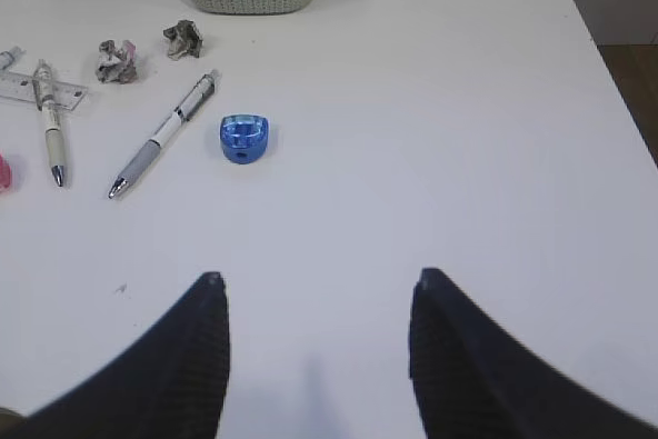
Q: The blue sharpener is how far from the camera?
A: The depth is 0.425 m.
Q: How far left/right must the TCP travel to sit in line with the grey-barrelled pen at (205,87)?
A: I'd say 0.088 m left.
Q: For alignment with the blue sharpener, would you move the gripper left or right?
A: Left, no doubt.
Q: Robot self-check: advance 0.2 m in gripper direction; still short of the grey-barrelled pen at (205,87)? Write 1 for yes and 0 for no.
A: 1
